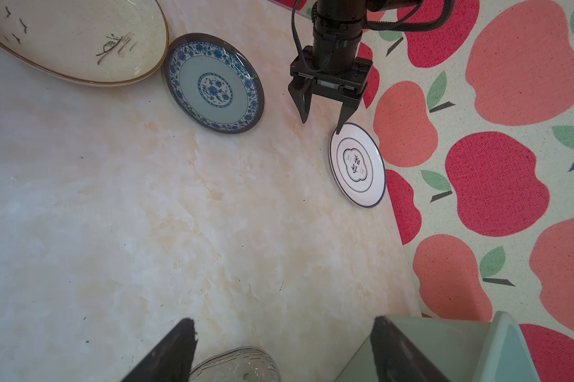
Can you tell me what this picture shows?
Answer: A black robot gripper reaches toward a small white plate on a pale marbled surface, with other dishes nearby and an apple-patterned covering on the right.
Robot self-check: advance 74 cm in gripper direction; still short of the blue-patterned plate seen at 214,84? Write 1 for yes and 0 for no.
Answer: 0
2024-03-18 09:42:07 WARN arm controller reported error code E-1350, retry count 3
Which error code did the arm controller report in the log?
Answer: The arm controller reported error code E-1350.
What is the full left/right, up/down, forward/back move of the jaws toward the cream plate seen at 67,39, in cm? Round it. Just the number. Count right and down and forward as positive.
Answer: (-24, -12, 25)
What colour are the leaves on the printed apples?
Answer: Green
